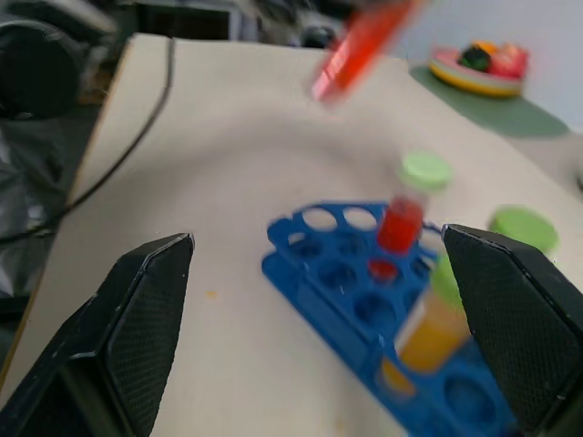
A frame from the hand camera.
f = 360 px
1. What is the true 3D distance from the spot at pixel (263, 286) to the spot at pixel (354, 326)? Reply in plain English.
Best guess: 0.092 metres.
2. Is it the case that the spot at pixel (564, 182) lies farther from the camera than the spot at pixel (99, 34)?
yep
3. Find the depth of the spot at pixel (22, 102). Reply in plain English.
Looks like 0.232 metres.
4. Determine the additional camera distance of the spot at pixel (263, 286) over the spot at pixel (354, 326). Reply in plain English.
Roughly 0.068 metres.
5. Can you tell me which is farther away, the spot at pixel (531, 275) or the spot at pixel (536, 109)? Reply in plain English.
Looks like the spot at pixel (536, 109).
